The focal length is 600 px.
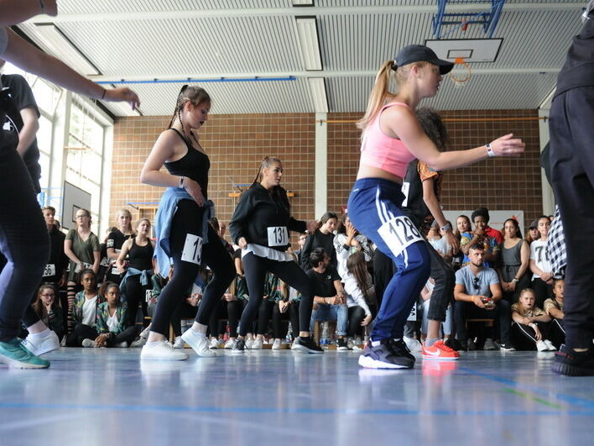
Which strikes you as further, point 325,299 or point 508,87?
point 508,87

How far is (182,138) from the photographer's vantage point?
10.8ft

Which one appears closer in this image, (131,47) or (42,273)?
(42,273)

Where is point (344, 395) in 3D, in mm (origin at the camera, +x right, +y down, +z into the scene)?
(116, 419, 1465)

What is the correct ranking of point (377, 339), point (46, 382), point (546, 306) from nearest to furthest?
point (46, 382) < point (377, 339) < point (546, 306)

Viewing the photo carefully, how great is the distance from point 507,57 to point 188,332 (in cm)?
974

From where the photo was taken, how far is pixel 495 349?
6.39m

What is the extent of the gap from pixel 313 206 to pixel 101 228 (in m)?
5.08

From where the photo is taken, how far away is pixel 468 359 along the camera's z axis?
11.7ft

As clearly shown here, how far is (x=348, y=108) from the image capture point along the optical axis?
45.8ft

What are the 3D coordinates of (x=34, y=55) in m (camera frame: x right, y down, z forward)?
(-0.96, -0.61, 2.22)

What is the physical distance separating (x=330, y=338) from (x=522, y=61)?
7295 millimetres

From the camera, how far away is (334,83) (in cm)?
1268

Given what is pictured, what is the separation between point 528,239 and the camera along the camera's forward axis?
7.08 meters

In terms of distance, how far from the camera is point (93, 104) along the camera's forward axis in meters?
13.6

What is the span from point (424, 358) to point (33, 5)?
2856 mm

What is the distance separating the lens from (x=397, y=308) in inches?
103

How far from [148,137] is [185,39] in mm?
4263

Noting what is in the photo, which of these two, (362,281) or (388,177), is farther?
(362,281)

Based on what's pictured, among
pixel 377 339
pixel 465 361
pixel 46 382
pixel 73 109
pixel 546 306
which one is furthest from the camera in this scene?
pixel 73 109

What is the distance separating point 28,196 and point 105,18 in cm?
896

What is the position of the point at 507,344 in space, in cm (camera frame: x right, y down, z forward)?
(218, 126, 621)

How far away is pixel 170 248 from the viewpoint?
10.5 ft
